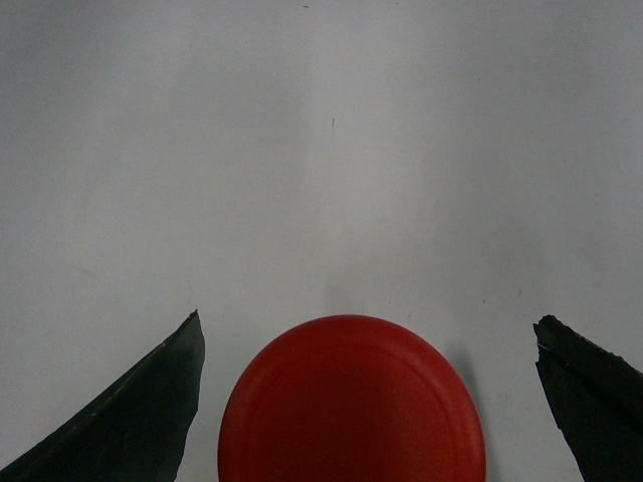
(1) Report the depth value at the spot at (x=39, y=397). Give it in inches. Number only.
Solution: 5.2
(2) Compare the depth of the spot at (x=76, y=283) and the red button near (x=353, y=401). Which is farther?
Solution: spot at (x=76, y=283)
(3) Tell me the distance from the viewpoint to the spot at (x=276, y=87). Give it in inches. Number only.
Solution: 6.6
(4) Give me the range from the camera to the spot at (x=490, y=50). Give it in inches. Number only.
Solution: 6.6
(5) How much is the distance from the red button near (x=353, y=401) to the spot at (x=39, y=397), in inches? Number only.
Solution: 4.7
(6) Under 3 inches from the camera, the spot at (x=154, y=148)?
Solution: No
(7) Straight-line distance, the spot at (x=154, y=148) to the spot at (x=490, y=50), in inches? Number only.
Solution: 5.6
